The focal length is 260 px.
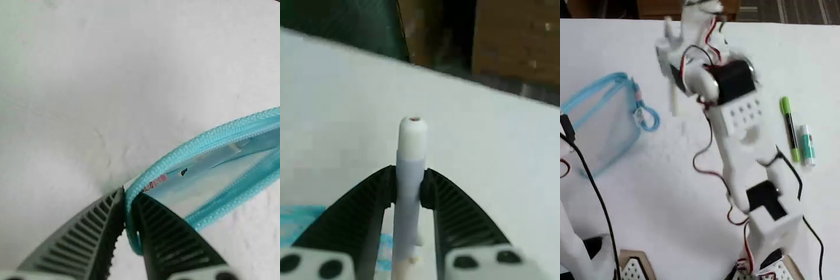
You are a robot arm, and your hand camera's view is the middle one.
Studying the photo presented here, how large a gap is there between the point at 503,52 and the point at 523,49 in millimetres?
81

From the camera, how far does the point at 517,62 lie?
44.83 inches

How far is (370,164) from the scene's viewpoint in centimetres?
40.3

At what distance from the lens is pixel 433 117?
42.6cm

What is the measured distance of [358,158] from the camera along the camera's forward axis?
1.343ft

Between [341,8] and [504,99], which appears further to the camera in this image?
[341,8]

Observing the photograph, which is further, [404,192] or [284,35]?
[284,35]

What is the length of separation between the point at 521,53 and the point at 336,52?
0.84m

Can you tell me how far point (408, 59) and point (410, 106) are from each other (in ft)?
2.81

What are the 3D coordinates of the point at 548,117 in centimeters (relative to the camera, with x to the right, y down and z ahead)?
(19.7, -3.5, 40.3)

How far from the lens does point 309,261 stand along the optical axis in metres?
0.07

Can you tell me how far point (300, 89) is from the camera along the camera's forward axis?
0.48 m

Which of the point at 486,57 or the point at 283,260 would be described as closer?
the point at 283,260

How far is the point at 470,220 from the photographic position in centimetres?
9.9

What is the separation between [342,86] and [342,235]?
423mm

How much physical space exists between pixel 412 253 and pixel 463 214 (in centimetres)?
7.2

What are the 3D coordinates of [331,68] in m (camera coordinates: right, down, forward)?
(-0.166, -0.134, 0.496)

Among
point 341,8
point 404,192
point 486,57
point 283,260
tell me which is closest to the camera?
point 283,260

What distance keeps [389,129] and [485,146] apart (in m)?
0.15

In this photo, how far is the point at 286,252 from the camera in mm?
76

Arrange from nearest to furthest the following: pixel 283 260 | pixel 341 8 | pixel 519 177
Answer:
pixel 283 260
pixel 519 177
pixel 341 8

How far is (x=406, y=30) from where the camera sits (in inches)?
43.13

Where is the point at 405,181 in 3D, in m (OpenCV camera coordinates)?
(-0.007, 0.022, 0.138)
